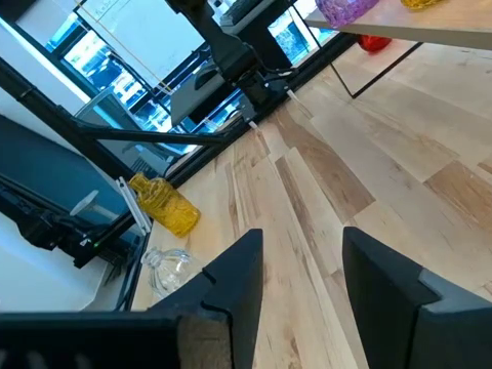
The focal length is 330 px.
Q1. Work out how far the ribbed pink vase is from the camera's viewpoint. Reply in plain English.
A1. 34.0 cm or so.

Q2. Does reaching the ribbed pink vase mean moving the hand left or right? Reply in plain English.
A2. Confirmed: right.

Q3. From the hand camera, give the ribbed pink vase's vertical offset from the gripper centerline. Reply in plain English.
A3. 9.9 cm up relative to the gripper axis.

